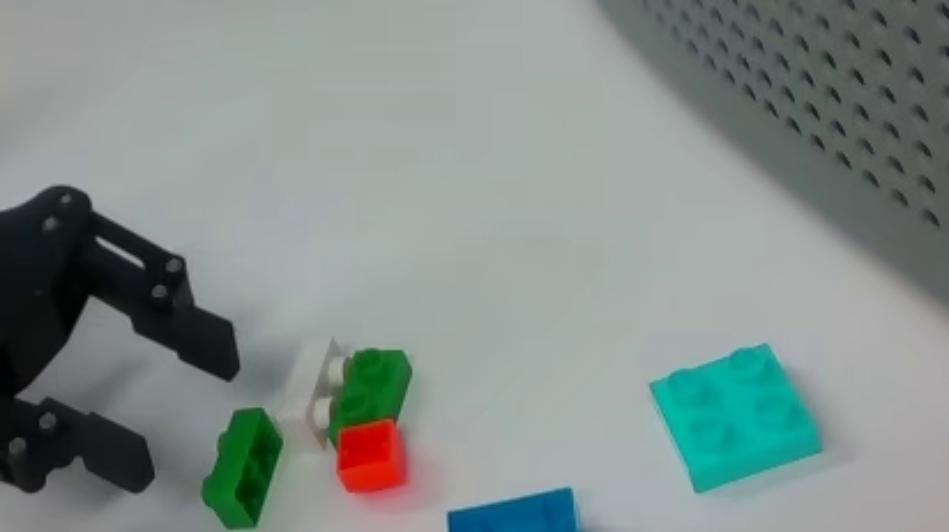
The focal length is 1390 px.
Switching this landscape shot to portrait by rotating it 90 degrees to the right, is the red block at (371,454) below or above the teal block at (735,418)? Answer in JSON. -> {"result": "above"}
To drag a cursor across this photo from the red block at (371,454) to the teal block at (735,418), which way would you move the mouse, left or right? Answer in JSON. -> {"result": "right"}
